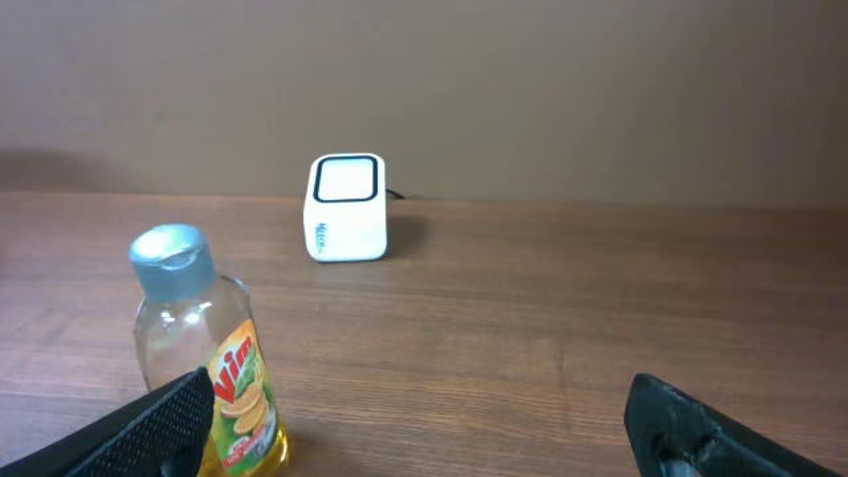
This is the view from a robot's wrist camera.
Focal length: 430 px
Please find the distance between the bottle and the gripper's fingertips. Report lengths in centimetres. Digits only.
14.6
